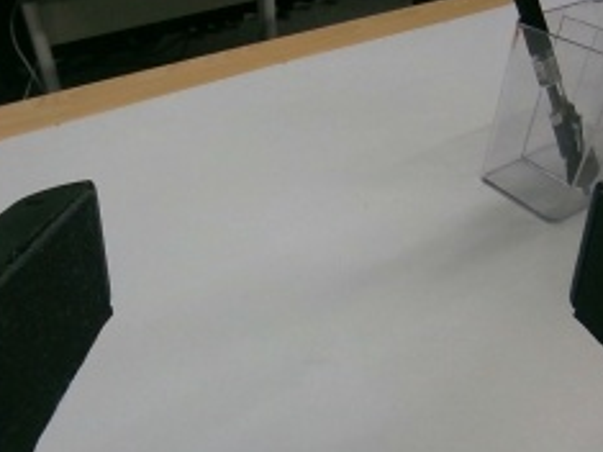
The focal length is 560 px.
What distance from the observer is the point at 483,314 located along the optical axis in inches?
10.67

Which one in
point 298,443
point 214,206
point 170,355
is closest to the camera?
point 298,443

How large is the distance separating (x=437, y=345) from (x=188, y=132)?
9.66 inches

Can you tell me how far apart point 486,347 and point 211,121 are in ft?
0.863

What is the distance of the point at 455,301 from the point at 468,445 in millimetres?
78

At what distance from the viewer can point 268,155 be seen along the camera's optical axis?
385mm

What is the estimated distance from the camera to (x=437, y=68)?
1.632ft

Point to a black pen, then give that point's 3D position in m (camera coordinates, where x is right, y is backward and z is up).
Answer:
(550, 93), at (0.132, -0.296, 0.070)

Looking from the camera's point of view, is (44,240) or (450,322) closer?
(44,240)

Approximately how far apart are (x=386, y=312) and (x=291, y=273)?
54mm

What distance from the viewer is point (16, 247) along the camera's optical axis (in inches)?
3.00

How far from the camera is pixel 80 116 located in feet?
1.532

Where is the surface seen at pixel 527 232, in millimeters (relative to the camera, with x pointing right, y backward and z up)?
(130, -320, -4)

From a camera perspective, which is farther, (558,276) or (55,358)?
(558,276)

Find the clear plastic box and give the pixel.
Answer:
(594, 106)

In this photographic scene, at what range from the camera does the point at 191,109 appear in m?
0.439

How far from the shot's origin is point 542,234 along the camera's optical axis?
1.042 feet

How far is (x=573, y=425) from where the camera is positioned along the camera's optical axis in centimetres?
22.5

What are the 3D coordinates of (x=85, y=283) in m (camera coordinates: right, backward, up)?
(-0.036, -0.092, -0.010)
